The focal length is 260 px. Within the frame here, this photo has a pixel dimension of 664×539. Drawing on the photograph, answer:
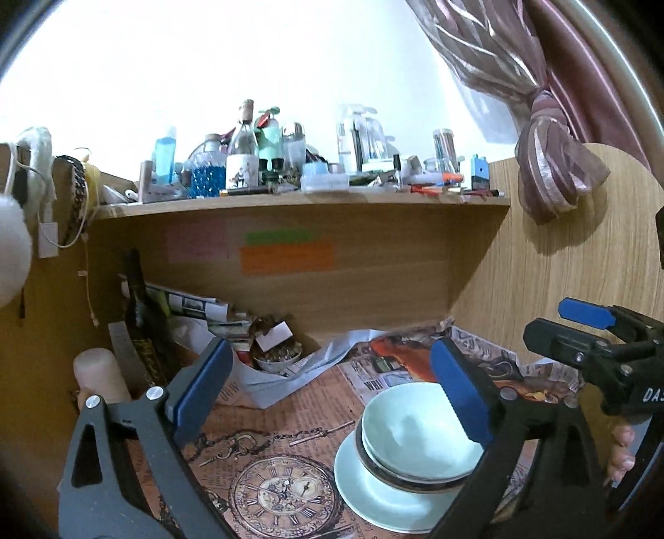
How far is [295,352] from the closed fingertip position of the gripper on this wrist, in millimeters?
409

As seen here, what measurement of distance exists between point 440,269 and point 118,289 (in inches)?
29.72

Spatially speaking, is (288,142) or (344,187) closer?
(344,187)

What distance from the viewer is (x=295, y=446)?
0.291 m

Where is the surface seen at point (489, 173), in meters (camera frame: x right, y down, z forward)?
(0.343, -0.204, 0.453)

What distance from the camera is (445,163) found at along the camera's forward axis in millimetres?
505

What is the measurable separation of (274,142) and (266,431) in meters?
0.495

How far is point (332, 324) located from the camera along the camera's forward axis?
597 mm

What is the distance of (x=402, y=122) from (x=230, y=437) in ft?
2.525

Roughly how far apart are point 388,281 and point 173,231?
51.9cm

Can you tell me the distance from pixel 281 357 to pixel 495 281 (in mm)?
480

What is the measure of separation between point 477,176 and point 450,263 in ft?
0.852

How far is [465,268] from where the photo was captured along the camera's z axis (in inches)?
22.66

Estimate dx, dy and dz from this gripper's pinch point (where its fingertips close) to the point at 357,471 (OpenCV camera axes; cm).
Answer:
(3.0, 20.0, 9.2)

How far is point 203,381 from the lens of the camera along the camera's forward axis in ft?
0.253

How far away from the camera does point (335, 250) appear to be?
0.574 m

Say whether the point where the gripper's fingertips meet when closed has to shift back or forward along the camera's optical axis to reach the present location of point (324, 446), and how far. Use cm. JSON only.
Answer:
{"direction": "forward", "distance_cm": 16.0}

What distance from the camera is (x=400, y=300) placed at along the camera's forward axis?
2.052 ft

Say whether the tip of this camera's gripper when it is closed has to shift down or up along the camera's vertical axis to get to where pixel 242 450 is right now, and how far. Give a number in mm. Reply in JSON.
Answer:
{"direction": "down", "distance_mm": 220}

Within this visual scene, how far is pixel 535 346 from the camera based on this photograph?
0.099 meters

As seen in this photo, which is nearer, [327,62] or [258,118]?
[258,118]

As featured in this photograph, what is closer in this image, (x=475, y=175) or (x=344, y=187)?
(x=344, y=187)

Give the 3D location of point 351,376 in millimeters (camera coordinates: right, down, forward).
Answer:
(39, 219, 477)

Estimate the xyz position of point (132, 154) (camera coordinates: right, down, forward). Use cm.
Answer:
(-49.3, -27.8, 44.1)

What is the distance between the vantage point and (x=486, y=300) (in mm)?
500

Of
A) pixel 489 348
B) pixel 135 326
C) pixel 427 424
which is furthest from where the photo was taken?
pixel 489 348

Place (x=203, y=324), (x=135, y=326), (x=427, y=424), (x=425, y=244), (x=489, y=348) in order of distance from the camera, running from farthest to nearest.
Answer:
(x=425, y=244), (x=489, y=348), (x=203, y=324), (x=135, y=326), (x=427, y=424)
